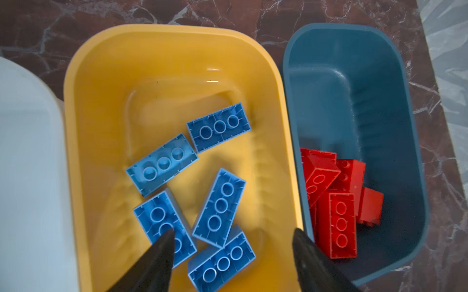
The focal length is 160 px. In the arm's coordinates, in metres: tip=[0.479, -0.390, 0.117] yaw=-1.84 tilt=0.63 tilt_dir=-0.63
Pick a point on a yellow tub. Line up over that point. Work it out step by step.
Yellow tub: at (83, 126)
Going straight down, the gripper lands at: (213, 208)
Offset right in the picture: about -0.097 m
Offset up in the picture: about 0.065 m
Picture right, in the arm's axes = (cos(yaw), sin(yaw)) = (cos(-1.84), sin(-1.84)) = (-0.266, -0.964)
Picture up, in the arm's axes = (-sin(yaw), cos(yaw)) = (0.964, -0.266)
Move = offset right * picture right + offset up * picture up = -0.097 * (-0.266, -0.964) + 0.065 * (0.964, -0.266) = (0.088, 0.076) m
Goal = tip + move = (0.479, -0.390) + (0.088, 0.076) = (0.567, -0.314) m
Length of the move = sqrt(0.088^2 + 0.076^2) = 0.116 m
Lined up before moving (within 0.02 m)? 0.116 >= 0.02, so no
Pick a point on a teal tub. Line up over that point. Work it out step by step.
Teal tub: at (380, 101)
Going straight down, the gripper lands at: (213, 208)
Offset right in the picture: about 0.215 m
Offset up in the picture: about 0.118 m
Picture right, in the arm's axes = (cos(yaw), sin(yaw)) = (cos(-1.84), sin(-1.84)) = (-0.266, -0.964)
Picture up, in the arm's axes = (-sin(yaw), cos(yaw)) = (0.964, -0.266)
Move = offset right * picture right + offset up * picture up = 0.215 * (-0.266, -0.964) + 0.118 * (0.964, -0.266) = (0.057, -0.239) m
Goal = tip + move = (0.479, -0.390) + (0.057, -0.239) = (0.536, -0.629) m
Length of the move = sqrt(0.057^2 + (-0.239)^2) = 0.246 m
Lined up before moving (within 0.02 m)? 0.246 >= 0.02, so no
